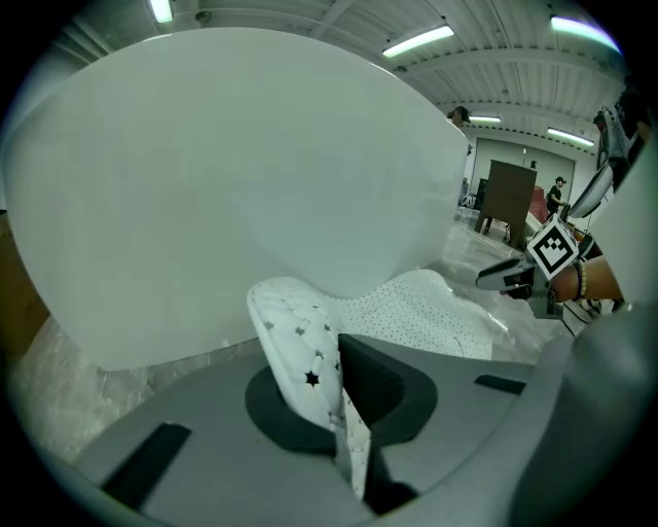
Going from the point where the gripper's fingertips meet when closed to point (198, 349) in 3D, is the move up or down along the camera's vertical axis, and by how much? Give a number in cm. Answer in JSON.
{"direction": "down", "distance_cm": 13.9}

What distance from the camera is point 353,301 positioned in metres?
0.44

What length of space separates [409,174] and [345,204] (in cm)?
20.6

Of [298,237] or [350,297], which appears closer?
[298,237]

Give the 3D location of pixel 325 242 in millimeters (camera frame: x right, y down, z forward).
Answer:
(-14, -36, 301)

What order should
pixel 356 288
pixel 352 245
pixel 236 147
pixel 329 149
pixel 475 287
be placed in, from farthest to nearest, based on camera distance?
pixel 475 287
pixel 356 288
pixel 352 245
pixel 329 149
pixel 236 147

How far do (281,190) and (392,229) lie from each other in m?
0.30

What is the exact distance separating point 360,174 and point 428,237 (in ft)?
1.38

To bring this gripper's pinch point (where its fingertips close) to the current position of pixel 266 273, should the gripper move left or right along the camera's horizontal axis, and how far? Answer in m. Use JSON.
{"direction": "left", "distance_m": 0.126}

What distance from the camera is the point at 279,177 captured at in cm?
20.3

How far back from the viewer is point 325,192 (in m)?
0.25

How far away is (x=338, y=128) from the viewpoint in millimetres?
206

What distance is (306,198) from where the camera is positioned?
0.24 meters

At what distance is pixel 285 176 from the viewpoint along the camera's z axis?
0.21m

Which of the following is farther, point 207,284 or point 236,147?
point 207,284

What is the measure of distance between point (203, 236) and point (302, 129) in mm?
210

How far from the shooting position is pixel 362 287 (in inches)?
17.37

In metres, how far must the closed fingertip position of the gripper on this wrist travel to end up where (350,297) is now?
0.33

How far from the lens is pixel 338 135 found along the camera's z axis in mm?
213

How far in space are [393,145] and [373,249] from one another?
24.7 centimetres

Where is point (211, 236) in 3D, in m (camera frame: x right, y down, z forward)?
(-0.174, -0.035, 0.187)

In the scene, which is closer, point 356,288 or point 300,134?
point 300,134

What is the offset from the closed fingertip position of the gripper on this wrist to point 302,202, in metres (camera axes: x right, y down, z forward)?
(-0.057, -0.148, 0.130)

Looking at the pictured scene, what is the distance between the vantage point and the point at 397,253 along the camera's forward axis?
463 millimetres

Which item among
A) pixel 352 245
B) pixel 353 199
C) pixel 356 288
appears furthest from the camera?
pixel 356 288

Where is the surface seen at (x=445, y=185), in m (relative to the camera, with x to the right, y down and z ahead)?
(0.410, -0.272, 0.457)

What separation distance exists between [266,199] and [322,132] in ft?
0.44
